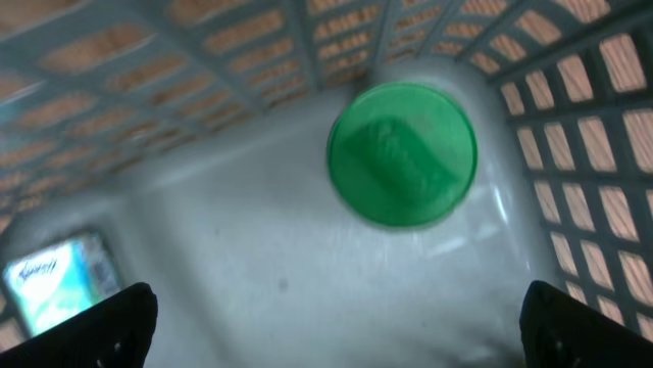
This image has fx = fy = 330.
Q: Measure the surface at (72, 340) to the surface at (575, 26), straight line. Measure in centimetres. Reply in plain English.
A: A string stretched from the surface at (72, 340) to the surface at (575, 26) would measure 19.3 centimeters.
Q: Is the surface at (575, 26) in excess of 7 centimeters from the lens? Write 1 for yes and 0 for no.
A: 1
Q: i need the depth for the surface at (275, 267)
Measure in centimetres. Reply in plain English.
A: The range from the camera to the surface at (275, 267) is 23.7 centimeters.
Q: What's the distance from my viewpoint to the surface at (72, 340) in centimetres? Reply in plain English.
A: From where the picture was taken, the surface at (72, 340) is about 6.5 centimeters away.
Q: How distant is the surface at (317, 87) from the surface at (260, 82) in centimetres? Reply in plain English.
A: The straight-line distance between the surface at (260, 82) and the surface at (317, 87) is 4.8 centimeters.
